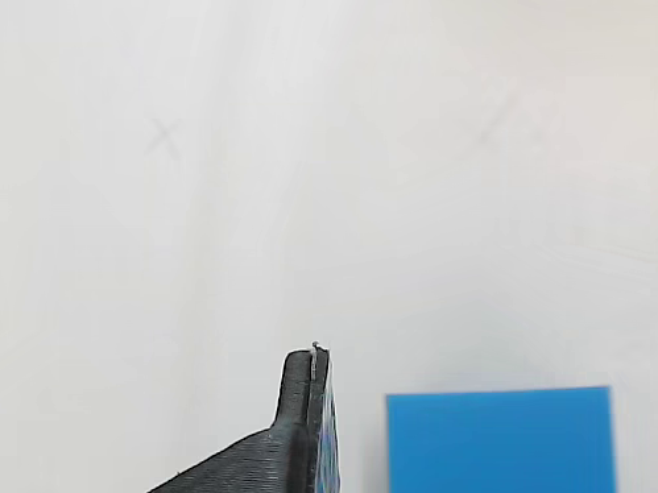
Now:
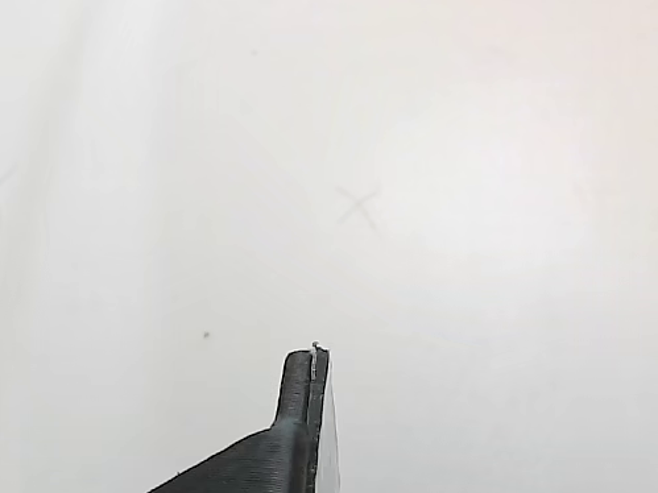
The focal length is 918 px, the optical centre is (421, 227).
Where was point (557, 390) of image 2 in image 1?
out of view
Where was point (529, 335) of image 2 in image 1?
out of view
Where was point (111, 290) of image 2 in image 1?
out of view
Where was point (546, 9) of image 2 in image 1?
out of view
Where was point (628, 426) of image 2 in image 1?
out of view
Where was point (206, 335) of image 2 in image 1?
out of view
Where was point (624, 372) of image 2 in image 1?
out of view
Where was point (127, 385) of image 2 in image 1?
out of view
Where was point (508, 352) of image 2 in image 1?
out of view
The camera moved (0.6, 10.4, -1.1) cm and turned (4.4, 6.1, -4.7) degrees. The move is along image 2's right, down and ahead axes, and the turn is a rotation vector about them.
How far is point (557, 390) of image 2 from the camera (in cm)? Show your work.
Match in image 1: out of view, so can't triangulate
Depth by eye: about 23.0 cm
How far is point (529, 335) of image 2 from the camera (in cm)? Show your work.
Match in image 1: out of view, so can't triangulate
Depth by eye: about 23.5 cm
